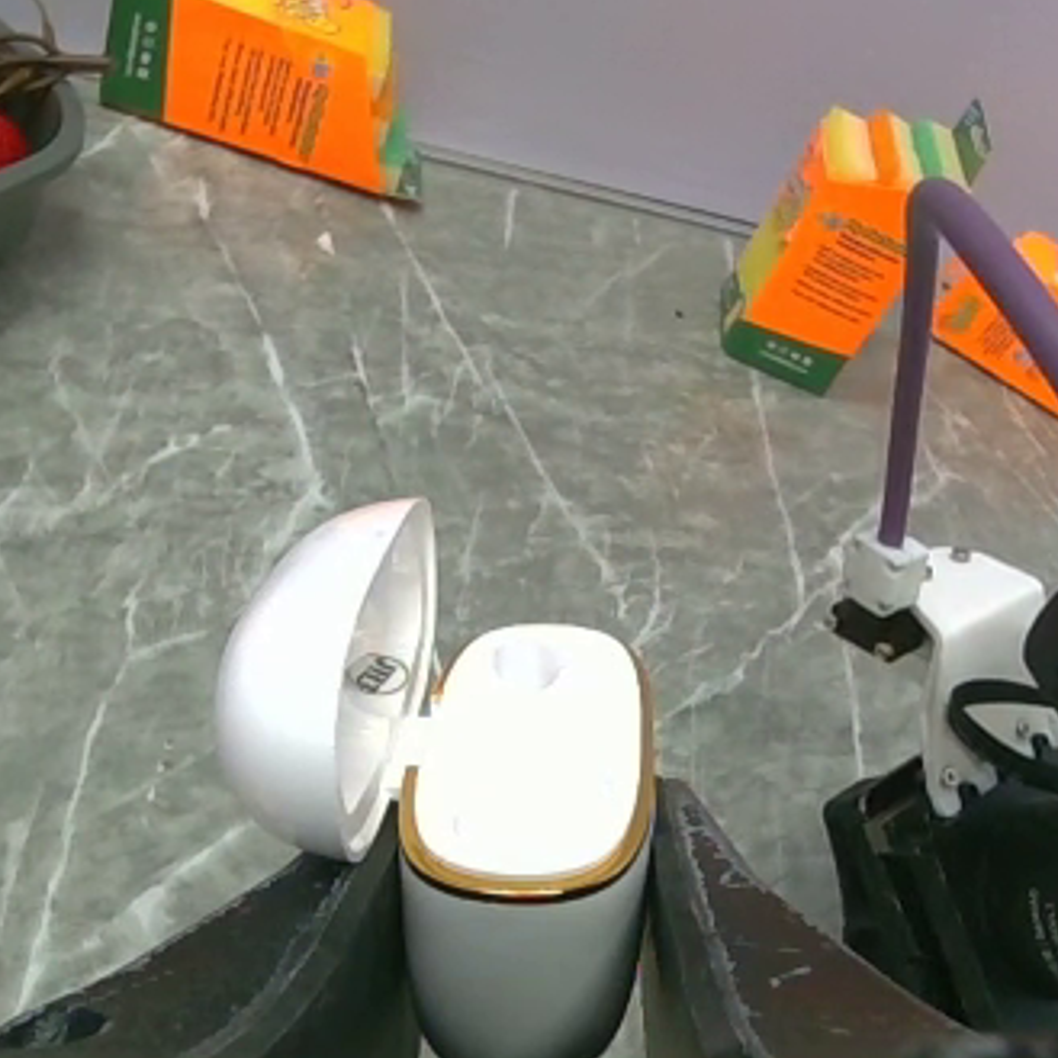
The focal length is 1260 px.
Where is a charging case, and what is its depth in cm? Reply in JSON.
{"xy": [516, 770], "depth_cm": 11.7}
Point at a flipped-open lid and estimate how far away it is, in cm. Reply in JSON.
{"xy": [329, 651], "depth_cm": 10.5}
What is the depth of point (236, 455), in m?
0.497
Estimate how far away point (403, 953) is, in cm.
11.3
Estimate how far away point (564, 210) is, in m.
0.731
